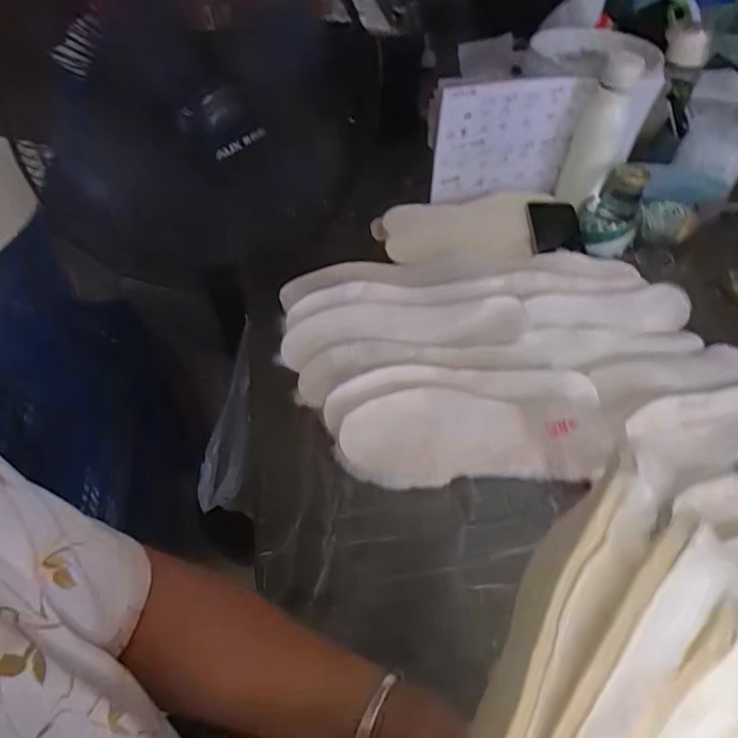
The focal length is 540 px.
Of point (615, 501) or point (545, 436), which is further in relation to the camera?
point (545, 436)

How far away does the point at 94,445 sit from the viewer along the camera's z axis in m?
0.80

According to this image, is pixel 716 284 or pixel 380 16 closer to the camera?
pixel 716 284

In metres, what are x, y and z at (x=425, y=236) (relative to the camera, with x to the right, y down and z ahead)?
(0.085, -0.201, 0.822)

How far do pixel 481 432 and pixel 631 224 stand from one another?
44.5 centimetres

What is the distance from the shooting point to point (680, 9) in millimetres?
872

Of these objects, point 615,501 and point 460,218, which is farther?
point 460,218

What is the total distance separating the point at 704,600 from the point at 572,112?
759 mm

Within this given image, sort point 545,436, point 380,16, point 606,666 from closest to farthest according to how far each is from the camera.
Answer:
point 606,666
point 545,436
point 380,16

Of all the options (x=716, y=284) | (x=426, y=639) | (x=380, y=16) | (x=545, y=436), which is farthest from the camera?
(x=380, y=16)

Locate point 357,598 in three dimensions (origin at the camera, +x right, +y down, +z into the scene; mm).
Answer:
(-10, 199, 469)

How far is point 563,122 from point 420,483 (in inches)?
22.57

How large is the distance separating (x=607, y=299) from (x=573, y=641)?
0.57m

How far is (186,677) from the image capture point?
34.3cm

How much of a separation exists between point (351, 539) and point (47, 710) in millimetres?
301

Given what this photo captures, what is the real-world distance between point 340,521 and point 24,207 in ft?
1.55

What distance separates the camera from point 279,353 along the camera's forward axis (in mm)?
634

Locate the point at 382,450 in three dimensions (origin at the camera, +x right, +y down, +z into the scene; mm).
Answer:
(14, 82, 542)

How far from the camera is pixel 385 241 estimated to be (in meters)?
0.79

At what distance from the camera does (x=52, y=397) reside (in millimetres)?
743

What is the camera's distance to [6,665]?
0.711 feet

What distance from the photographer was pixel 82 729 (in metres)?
0.24

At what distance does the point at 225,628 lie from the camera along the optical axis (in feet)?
1.18
